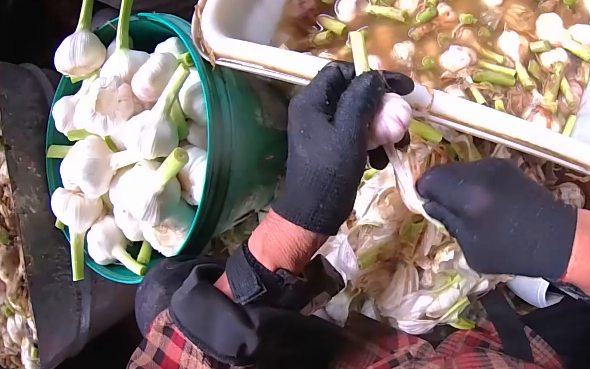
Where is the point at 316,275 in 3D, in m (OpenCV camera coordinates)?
(0.015, 0.071, 0.273)

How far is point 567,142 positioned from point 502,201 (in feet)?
0.489

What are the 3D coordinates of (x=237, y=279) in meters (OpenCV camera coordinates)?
(-0.041, 0.062, 0.232)

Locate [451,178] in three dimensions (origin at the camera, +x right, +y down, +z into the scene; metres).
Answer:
(0.100, -0.004, 0.210)

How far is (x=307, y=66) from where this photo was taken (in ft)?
1.008

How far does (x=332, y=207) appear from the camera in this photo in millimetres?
222

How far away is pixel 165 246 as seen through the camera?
1.254 feet

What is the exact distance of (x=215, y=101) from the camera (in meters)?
0.335

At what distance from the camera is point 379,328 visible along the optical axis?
388 millimetres

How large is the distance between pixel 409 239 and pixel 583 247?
0.196 metres

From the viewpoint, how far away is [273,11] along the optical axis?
43.1 centimetres

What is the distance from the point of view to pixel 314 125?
0.219 metres

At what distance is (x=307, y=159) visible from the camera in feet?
0.705

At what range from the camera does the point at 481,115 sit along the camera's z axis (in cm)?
26.4

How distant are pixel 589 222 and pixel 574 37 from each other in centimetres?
33.4
